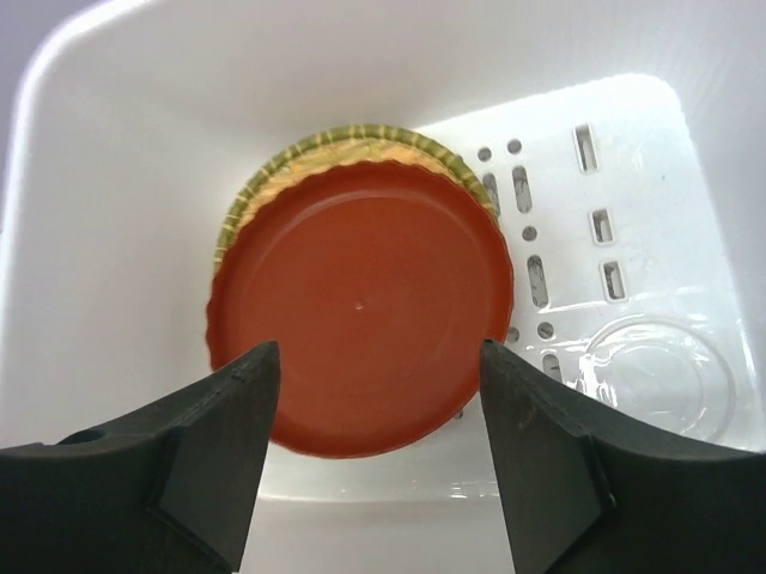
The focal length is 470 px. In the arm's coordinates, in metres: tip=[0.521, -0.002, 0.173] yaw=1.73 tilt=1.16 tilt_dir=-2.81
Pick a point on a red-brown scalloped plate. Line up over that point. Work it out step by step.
Red-brown scalloped plate: pixel (359, 305)
Spot straight below the gripper: (456, 377)
Offset right in the picture ≈ -0.058 m
Offset up in the picture ≈ 0.044 m
Picture right, in the arm's axes = (cos(yaw), sin(yaw)) = (cos(1.73), sin(1.73)) = (-0.159, 0.987)
Picture up, in the arm's axes = (-sin(yaw), cos(yaw)) = (-0.987, -0.159)
Move = offset right · picture right + offset up · picture up = -0.058 · (-0.159, 0.987) + 0.044 · (-0.987, -0.159) = (-0.034, -0.064) m
New position = tip + move = (0.521, -0.002) + (-0.034, -0.064) = (0.487, -0.066) m
Distance to move = √((-0.034)² + (-0.064)²) = 0.072 m
Lined up before the move (within 0.02 m)? 0.072 ≥ 0.02, so no
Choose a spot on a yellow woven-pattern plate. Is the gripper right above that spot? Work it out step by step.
Yellow woven-pattern plate: pixel (347, 141)
Spot straight below the gripper: (456, 377)
Offset right in the picture ≈ -0.068 m
Offset up in the picture ≈ 0.158 m
Picture right, in the arm's axes = (cos(yaw), sin(yaw)) = (cos(1.73), sin(1.73)) = (-0.159, 0.987)
Picture up, in the arm's axes = (-sin(yaw), cos(yaw)) = (-0.987, -0.159)
Move = offset right · picture right + offset up · picture up = -0.068 · (-0.159, 0.987) + 0.158 · (-0.987, -0.159) = (-0.145, -0.092) m
New position = tip + move = (0.521, -0.002) + (-0.145, -0.092) = (0.376, -0.094) m
Distance to move = √((-0.145)² + (-0.092)²) = 0.172 m
Lined up (within 0.02 m)? 0.172 ≥ 0.02, so no
